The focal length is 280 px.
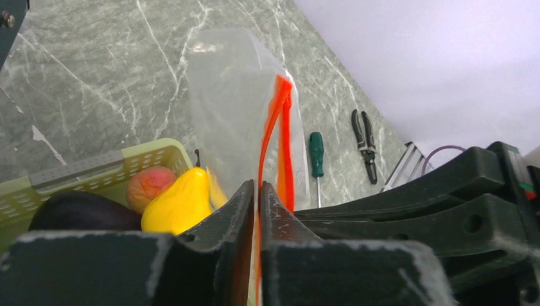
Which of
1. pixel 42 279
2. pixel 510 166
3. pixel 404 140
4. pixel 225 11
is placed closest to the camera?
pixel 42 279

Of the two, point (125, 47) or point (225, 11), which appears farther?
point (225, 11)

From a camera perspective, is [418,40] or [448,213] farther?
[418,40]

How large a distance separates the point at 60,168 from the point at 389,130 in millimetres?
662

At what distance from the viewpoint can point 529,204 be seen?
0.106 metres

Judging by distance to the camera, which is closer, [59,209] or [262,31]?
[59,209]

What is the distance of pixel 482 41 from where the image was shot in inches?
20.16

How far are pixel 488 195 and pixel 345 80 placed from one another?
0.605 meters

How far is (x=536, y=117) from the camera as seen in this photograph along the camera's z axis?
523mm

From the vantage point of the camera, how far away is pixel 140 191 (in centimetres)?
31.0

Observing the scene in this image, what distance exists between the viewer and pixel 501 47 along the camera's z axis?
0.500m

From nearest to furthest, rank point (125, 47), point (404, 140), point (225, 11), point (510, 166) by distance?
point (510, 166)
point (125, 47)
point (225, 11)
point (404, 140)

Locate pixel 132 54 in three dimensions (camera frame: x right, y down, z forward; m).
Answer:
(-0.213, -0.152, 0.427)

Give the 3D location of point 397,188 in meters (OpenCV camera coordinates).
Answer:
(0.069, 0.019, 0.150)

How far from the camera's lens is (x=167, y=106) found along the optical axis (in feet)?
1.395

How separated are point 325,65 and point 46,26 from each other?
0.518m

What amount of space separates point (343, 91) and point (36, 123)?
0.570m

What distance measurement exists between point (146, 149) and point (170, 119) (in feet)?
0.405

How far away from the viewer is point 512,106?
1.761 feet

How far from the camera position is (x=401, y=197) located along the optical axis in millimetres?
144

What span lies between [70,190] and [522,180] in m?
0.363

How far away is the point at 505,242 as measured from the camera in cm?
9.5

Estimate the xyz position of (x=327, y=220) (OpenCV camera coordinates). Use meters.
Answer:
(0.034, 0.039, 0.161)
